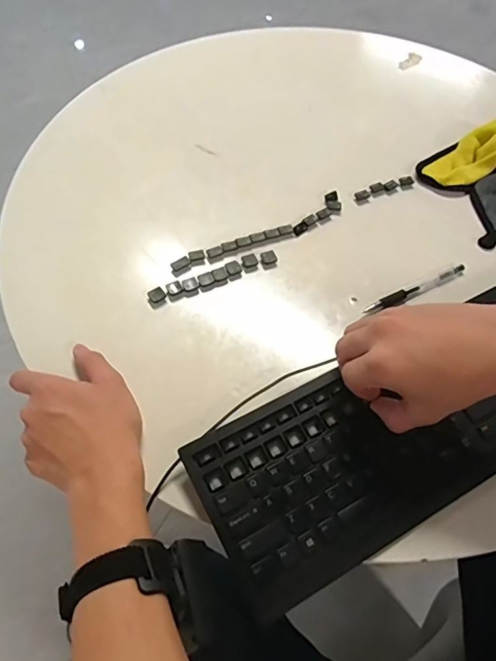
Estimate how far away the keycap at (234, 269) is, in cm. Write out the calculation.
Edge pixels: (231, 261), (237, 279)
Actual size across the line of sight ≈ 2.0 cm
Size in pixels = √((237 - 231)² + (279 - 261)²) = 19 px
Focal length ≈ 490 px
Distance from the camera = focal length × actual size / size in pixels = 490 × 2.0 / 19 = 51.6 cm
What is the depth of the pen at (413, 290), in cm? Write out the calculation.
Edge pixels: (363, 314), (464, 268)
Actual size across the line of sight ≈ 11.8 cm
Size in pixels = √((464 - 363)² + (314 - 268)²) = 111 px
Distance from the camera = focal length × actual size / size in pixels = 490 × 11.8 / 111 = 52.1 cm
